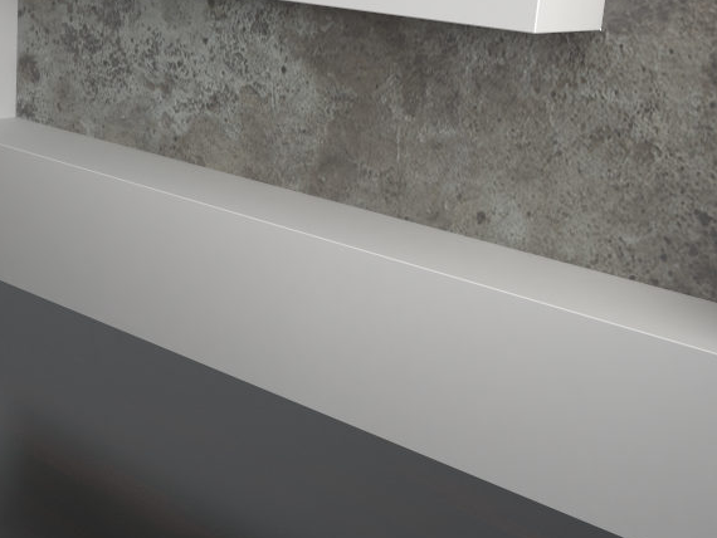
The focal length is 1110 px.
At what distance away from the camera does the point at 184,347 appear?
2.66 meters

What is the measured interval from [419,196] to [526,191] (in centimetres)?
27

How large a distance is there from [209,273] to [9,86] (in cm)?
116

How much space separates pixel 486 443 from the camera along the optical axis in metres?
2.20

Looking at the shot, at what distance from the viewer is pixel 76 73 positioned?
314 cm

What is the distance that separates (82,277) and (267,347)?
632 millimetres

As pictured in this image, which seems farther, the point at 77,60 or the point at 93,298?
the point at 77,60

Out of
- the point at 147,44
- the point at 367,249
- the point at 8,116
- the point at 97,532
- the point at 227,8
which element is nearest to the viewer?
the point at 97,532

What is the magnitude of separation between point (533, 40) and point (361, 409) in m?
0.85

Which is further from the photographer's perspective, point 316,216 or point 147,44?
point 147,44

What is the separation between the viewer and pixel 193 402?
95.4 inches

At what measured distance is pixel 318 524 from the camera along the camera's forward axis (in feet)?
6.55

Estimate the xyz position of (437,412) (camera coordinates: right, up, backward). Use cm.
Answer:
(16, -29, -225)

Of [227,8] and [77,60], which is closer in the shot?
[227,8]

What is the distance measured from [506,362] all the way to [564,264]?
30cm

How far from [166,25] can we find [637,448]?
1.64m

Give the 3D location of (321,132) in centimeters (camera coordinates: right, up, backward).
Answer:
(-9, 33, -265)

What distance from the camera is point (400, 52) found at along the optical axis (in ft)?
8.11

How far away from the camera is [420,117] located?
2473 millimetres

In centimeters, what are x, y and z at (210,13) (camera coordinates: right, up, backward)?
(-38, 66, -279)

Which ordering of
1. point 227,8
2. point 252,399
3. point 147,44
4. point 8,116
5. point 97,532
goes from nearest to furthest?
point 97,532, point 252,399, point 227,8, point 147,44, point 8,116

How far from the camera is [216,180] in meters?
2.77

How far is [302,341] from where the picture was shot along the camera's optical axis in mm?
2433
